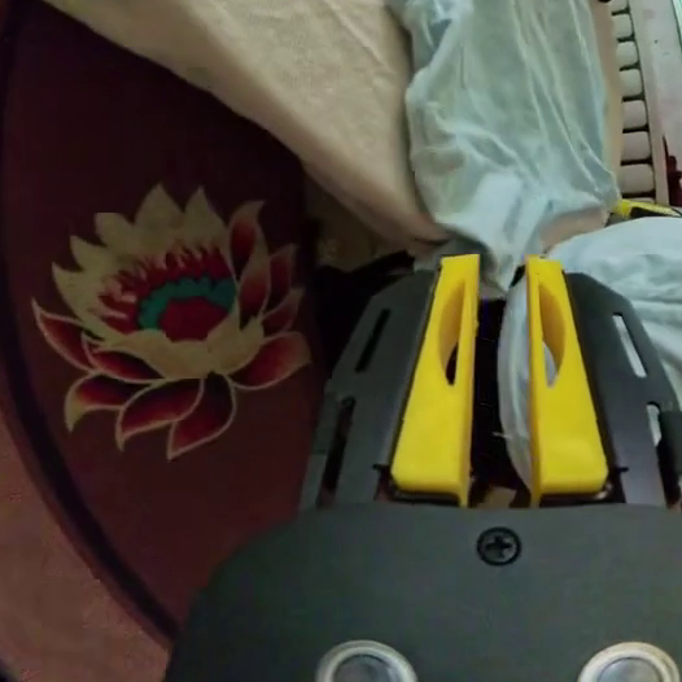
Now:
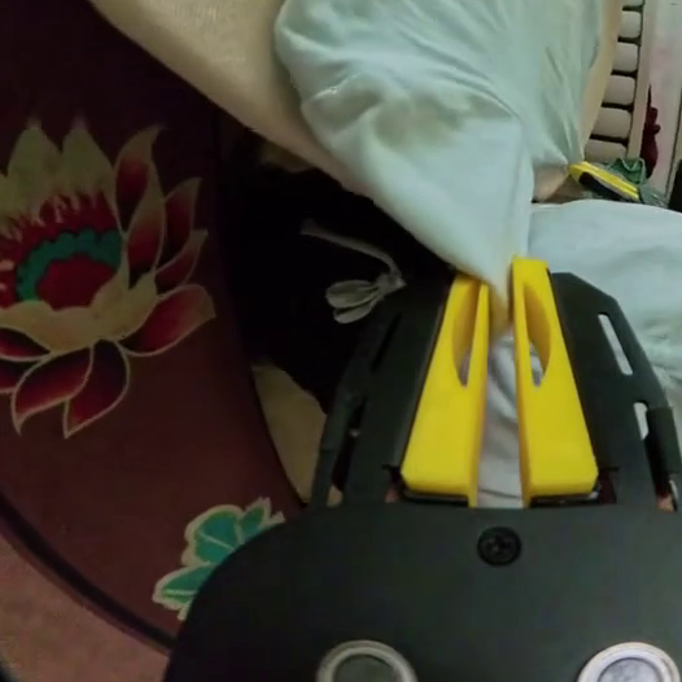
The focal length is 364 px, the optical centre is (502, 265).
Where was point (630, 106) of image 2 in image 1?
[649, 159]
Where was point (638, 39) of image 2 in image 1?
[642, 95]
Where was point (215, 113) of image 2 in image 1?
[303, 195]
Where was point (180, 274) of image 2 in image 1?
[282, 322]
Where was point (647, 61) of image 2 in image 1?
[655, 113]
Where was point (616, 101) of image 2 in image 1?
[635, 158]
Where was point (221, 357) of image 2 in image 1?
[315, 399]
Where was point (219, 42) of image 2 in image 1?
[325, 127]
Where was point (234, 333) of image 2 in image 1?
[325, 380]
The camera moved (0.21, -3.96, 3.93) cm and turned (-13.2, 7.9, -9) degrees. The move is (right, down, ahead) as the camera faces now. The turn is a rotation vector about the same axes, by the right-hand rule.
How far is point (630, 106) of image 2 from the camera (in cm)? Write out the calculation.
Same point in image 1: (649, 159)
Lens distortion: too large to triangulate
Depth ≈ 120.3 cm
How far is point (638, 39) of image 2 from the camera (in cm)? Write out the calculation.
Same point in image 1: (642, 95)
Lens distortion: too large to triangulate
Depth ≈ 110.8 cm
